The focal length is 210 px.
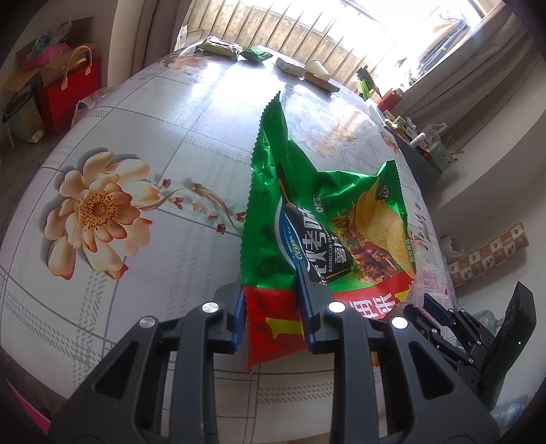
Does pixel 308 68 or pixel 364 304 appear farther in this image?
pixel 308 68

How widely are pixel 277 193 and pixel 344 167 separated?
0.195 metres

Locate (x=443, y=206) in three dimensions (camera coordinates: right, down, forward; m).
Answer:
(1.108, -0.075, 1.049)

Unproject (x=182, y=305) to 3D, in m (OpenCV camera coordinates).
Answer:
(-0.057, 0.055, 0.114)

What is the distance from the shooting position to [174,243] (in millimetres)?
131

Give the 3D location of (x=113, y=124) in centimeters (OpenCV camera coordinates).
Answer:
(-16.1, -9.3, 14.8)

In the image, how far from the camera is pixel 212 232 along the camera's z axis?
0.149 m

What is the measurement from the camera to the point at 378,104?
990mm

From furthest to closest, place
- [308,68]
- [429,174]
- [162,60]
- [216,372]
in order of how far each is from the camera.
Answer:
[429,174] → [308,68] → [162,60] → [216,372]

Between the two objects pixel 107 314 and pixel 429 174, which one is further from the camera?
pixel 429 174

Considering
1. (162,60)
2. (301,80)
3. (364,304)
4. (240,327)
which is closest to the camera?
(240,327)

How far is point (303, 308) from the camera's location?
0.086 meters

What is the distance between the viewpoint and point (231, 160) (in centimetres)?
19.3

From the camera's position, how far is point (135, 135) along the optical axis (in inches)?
6.13

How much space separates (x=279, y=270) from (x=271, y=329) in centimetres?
3.2

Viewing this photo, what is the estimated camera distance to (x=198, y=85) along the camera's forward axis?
0.787 ft

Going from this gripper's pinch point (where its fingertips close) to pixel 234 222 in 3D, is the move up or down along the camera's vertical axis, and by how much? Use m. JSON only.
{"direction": "up", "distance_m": 0.031}

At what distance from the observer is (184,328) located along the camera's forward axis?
6.4 centimetres

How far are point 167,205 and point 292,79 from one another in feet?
1.383

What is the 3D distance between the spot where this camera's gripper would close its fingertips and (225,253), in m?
0.039

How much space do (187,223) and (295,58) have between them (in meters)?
2.207

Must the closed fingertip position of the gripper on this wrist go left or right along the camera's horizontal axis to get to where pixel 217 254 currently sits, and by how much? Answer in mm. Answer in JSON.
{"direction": "left", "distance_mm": 40}

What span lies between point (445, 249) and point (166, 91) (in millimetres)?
1749

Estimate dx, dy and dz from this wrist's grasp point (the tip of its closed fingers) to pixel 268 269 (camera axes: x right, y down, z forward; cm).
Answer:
(-0.3, -0.7, -2.3)

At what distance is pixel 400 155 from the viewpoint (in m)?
0.456

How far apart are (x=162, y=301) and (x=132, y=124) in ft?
0.555

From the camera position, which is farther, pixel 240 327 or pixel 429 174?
pixel 429 174
